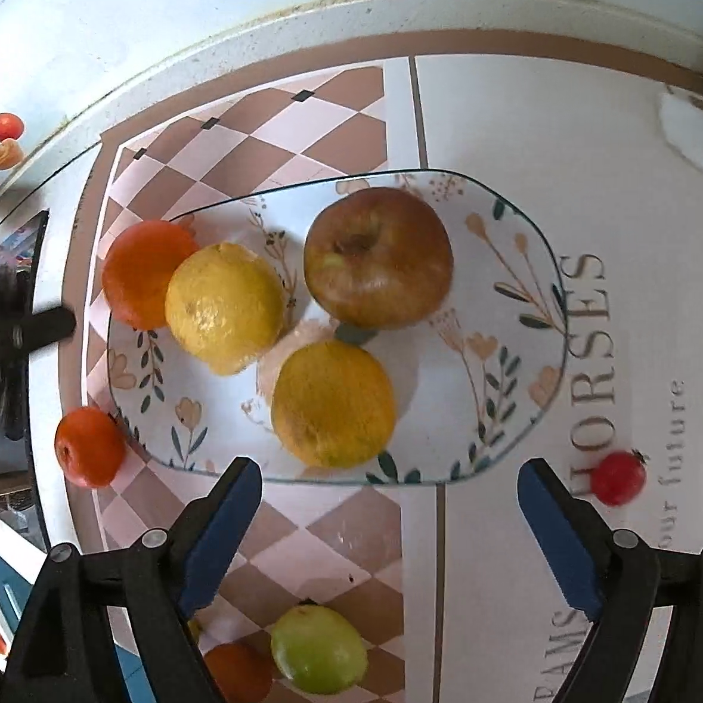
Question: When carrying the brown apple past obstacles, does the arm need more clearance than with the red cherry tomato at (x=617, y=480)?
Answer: yes

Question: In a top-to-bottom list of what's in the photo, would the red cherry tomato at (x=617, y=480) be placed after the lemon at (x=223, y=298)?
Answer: yes

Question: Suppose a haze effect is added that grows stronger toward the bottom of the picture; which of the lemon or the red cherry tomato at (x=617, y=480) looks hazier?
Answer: the red cherry tomato

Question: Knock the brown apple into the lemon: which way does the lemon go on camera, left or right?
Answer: left

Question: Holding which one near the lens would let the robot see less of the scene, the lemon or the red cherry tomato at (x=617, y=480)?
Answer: the lemon

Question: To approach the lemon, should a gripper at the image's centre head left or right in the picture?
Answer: left

